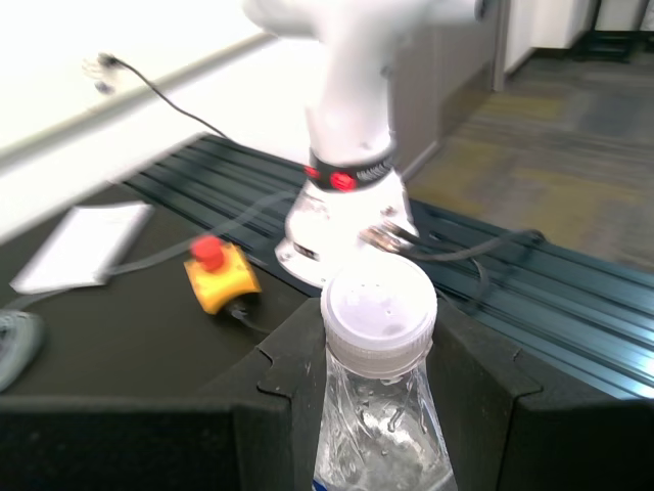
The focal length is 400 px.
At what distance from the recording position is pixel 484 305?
49.7 cm

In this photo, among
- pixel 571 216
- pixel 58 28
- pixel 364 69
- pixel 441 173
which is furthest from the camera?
pixel 441 173

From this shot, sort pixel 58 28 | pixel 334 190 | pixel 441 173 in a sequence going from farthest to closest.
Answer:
pixel 441 173, pixel 58 28, pixel 334 190

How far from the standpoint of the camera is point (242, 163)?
890 millimetres

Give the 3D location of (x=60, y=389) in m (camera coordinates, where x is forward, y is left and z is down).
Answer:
(0.495, 0.347, 0.180)

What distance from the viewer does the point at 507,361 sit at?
0.068 m

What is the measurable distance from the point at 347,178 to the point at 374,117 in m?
0.083

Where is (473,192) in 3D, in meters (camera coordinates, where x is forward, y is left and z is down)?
(2.165, -0.743, -0.290)

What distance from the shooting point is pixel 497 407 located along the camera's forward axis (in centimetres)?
6.3

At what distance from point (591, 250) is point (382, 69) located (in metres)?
1.676

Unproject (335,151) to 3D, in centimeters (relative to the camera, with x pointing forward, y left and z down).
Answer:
(50.7, 0.2, -12.0)

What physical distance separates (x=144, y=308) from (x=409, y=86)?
190.3 cm

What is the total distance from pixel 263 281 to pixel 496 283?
0.322 m

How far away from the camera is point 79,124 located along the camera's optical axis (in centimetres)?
85.6

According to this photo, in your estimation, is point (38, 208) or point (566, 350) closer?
point (566, 350)

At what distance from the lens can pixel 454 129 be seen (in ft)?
8.874

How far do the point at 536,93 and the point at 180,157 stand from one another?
113.19 inches

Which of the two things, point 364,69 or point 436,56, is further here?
point 436,56

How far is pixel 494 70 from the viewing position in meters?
2.932

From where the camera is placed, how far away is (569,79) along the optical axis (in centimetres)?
304.2

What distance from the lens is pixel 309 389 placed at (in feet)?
0.230

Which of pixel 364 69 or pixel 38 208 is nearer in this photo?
pixel 364 69

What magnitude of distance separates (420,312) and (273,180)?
0.740m
